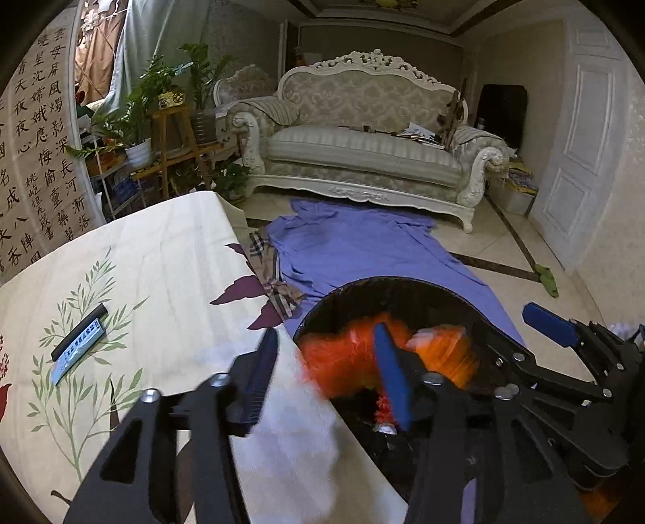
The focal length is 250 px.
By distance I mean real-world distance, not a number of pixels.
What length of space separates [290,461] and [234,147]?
114.57 inches

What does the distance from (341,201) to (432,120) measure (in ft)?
3.483

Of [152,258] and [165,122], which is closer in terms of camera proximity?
[152,258]

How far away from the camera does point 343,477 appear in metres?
0.104

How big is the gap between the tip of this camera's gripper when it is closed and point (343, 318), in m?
0.201

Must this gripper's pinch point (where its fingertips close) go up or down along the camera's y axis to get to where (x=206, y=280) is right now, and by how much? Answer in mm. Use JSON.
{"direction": "up", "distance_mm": 26}

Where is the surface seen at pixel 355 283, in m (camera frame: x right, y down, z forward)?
(0.038, 0.016, 0.318)

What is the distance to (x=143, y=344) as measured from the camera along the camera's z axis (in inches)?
6.06

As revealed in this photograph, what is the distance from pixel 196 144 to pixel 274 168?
588 mm

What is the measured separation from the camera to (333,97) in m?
1.662

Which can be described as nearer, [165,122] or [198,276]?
[198,276]

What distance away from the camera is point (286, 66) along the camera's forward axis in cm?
353.9

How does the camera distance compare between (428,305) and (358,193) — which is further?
(358,193)

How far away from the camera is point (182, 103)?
0.898 m

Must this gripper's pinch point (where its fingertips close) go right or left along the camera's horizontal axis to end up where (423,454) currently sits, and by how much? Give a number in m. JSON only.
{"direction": "right", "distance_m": 0.025}

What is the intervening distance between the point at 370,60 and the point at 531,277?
2116 millimetres

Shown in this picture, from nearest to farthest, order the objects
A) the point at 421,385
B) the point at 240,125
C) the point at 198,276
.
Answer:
the point at 421,385
the point at 198,276
the point at 240,125

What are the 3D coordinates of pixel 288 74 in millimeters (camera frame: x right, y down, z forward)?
(-331, -1751, 1676)

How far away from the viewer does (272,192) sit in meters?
1.741

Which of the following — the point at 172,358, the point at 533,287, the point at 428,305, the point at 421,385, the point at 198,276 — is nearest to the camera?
the point at 421,385

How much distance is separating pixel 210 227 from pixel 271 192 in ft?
5.173

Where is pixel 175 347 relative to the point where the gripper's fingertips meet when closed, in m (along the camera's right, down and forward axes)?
(-0.114, 0.024, 0.027)

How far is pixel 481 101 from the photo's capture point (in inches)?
100.84

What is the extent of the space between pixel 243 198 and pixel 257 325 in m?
1.517

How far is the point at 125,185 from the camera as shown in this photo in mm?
1066

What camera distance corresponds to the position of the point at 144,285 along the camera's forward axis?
201 millimetres

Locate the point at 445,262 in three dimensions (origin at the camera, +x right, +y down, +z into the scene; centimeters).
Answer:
(65.0, -4.4, 123.5)
